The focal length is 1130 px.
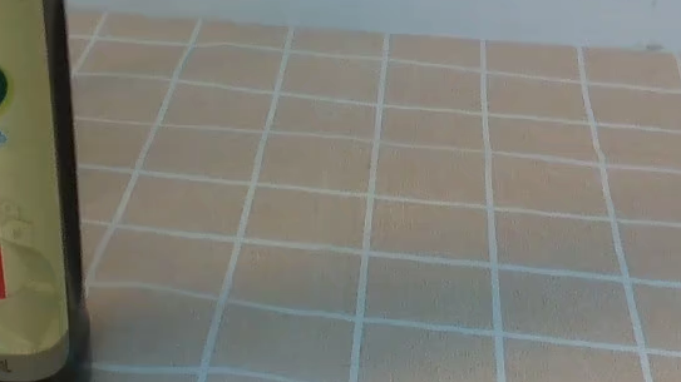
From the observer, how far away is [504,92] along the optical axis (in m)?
0.55

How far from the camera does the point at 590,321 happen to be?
41.2 cm

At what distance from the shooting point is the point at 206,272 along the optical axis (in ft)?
1.37

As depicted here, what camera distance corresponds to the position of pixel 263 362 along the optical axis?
0.38 metres

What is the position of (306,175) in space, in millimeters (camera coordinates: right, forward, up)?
(-14, 480, 6)

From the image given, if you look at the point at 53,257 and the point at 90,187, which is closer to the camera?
the point at 53,257

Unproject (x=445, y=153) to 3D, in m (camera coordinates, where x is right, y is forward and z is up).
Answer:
(0.046, 0.502, 0.016)

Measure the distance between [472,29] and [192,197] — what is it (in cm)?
20.7

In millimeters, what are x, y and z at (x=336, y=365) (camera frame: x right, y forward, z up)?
(-1, 380, -59)

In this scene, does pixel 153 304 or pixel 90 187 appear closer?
pixel 153 304

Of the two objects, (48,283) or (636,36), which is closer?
(48,283)

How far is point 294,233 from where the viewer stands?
1.455ft

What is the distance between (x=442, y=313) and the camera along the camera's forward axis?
16.10 inches

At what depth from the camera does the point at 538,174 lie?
493 mm

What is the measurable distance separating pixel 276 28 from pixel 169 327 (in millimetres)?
247

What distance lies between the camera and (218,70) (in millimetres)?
554

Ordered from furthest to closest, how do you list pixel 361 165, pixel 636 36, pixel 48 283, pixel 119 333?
1. pixel 636 36
2. pixel 361 165
3. pixel 119 333
4. pixel 48 283

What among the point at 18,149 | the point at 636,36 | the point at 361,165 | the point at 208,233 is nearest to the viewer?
the point at 18,149

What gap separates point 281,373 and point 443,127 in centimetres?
18.4

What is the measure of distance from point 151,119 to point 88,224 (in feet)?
0.28

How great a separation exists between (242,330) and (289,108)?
0.529 feet

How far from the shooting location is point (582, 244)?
0.45 metres

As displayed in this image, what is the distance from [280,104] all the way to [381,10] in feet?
0.32
